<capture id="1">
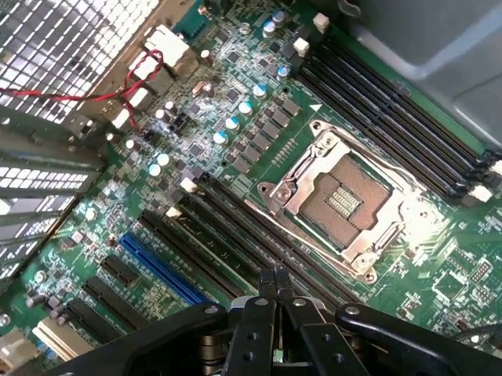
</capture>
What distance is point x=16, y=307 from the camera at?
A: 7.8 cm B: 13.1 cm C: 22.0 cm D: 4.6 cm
C: 22.0 cm
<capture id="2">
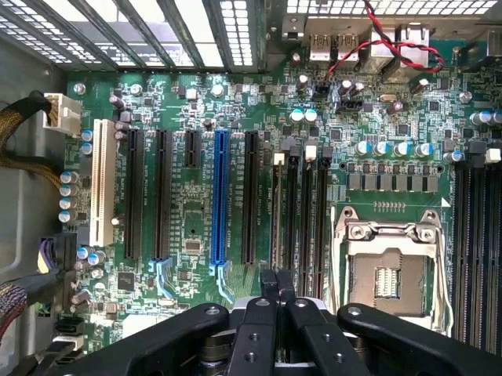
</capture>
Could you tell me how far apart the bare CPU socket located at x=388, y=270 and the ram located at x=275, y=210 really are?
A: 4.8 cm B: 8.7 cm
B: 8.7 cm
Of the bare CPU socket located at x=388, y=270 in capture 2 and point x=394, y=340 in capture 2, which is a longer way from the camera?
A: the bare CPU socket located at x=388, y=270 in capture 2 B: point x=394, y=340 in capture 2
A: the bare CPU socket located at x=388, y=270 in capture 2
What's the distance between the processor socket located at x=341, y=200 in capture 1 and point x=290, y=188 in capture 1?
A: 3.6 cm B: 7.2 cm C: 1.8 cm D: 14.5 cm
A: 3.6 cm
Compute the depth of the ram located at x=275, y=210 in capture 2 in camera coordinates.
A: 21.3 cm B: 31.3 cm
A: 21.3 cm
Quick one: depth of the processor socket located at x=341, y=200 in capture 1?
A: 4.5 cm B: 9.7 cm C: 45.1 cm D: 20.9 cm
D: 20.9 cm
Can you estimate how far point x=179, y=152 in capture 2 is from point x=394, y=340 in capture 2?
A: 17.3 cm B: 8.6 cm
A: 17.3 cm
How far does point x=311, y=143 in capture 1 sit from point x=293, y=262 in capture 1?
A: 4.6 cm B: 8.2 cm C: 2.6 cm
B: 8.2 cm
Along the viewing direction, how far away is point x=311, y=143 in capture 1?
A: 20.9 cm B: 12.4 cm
A: 20.9 cm
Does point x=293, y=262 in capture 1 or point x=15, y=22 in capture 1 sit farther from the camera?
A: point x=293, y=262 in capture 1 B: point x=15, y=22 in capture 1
A: point x=293, y=262 in capture 1
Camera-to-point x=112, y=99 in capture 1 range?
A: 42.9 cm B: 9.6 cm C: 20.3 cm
C: 20.3 cm
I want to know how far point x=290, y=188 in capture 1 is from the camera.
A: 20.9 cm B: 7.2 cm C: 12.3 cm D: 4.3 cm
A: 20.9 cm
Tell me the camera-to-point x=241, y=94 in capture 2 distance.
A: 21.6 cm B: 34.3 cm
A: 21.6 cm
